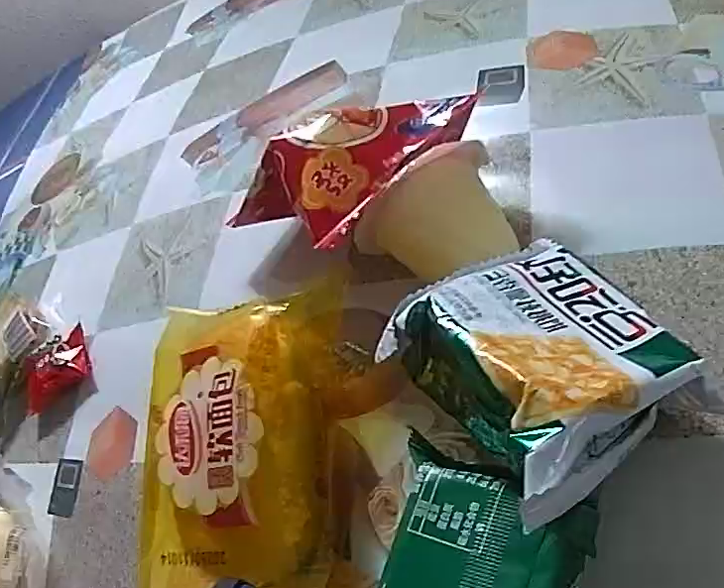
(1) In terms of distance from the camera, does the spot at [432, 243] exceed the spot at [236, 473]? Return a boolean.
Solution: true
(2) Of the spot at [258, 45] and the spot at [446, 566], which one is farther from the camera? Reply in plain English.
Solution: Looks like the spot at [258, 45].
(3) From the camera, how far is the spot at [324, 305]? A rough figure will do. Reply in plain English.
Solution: Estimated at 19cm.
(4) Depth estimate for the spot at [483, 501], please. A rough figure will do. Reply in plain English.
Solution: That's 13cm.
(5) The spot at [516, 404]: less than 5cm from camera? Return a boolean.
Solution: false
(6) How far off is the spot at [483, 501] from the spot at [258, 45]? A rough figure will do. Reply in plain English.
Solution: That's roughly 31cm.
(7) How long would a straight line from the spot at [236, 473] to the spot at [516, 404] be? A rough figure will do. Reply in plain English.
Solution: Around 7cm, point to point.
(8) how far the spot at [324, 305] from the spot at [446, 566]
A rough figure will do. Reply in plain English.
Solution: roughly 9cm
